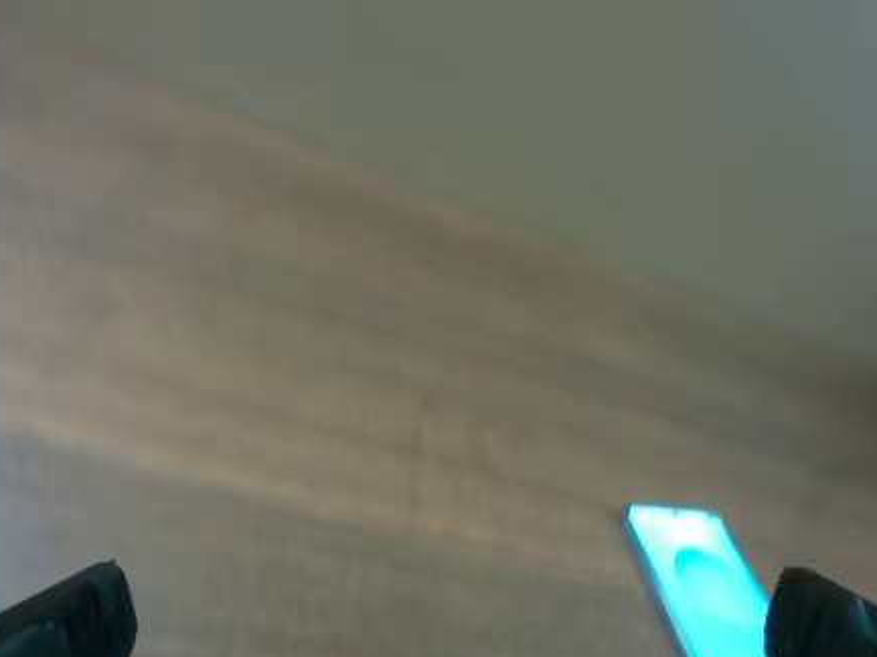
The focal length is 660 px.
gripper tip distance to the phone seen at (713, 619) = 27 centimeters
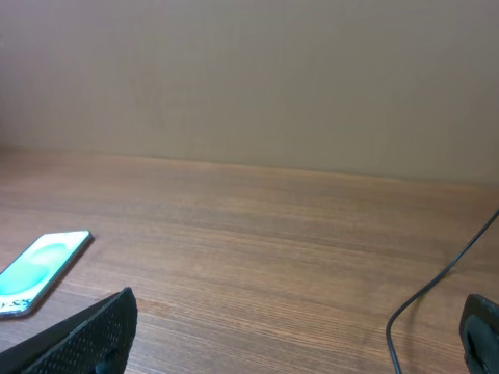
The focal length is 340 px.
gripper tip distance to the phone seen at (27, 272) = 43 centimeters
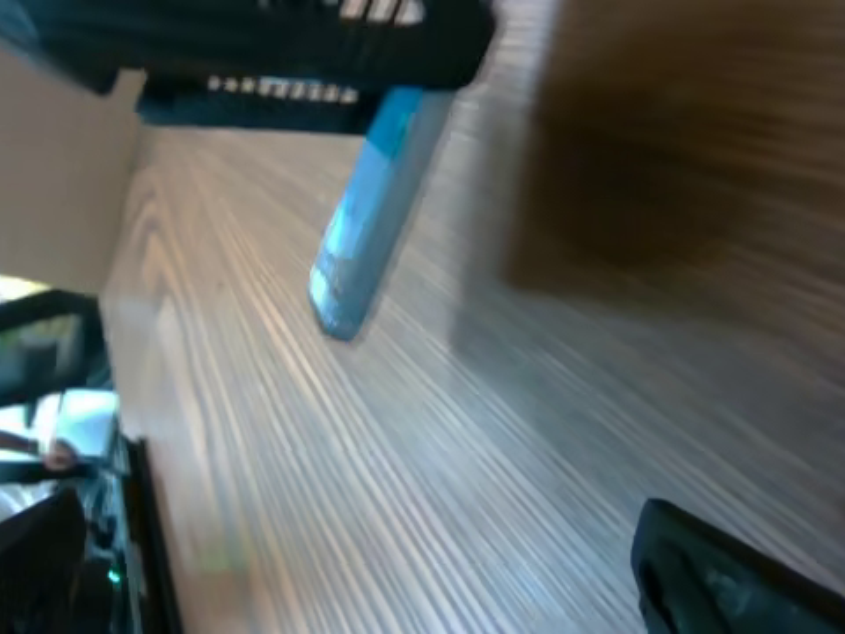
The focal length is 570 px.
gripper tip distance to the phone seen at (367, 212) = 6 centimeters
